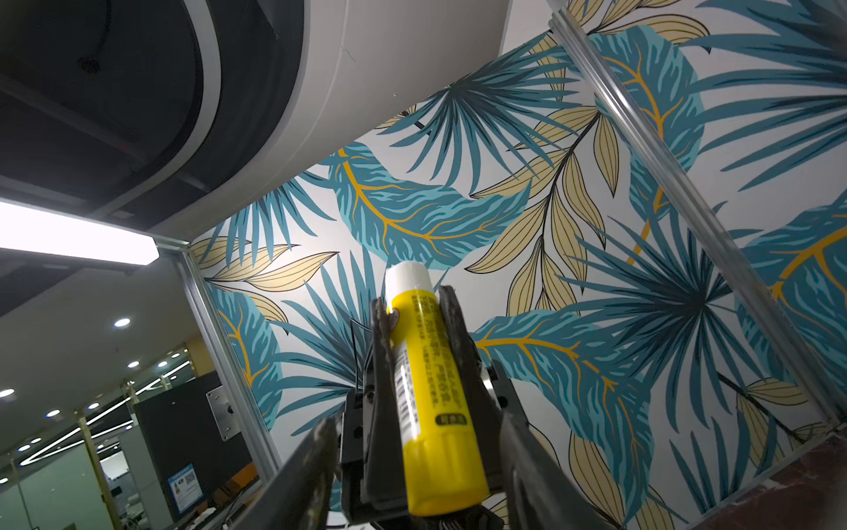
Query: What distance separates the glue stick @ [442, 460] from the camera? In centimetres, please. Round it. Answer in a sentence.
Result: It's 8 cm away.
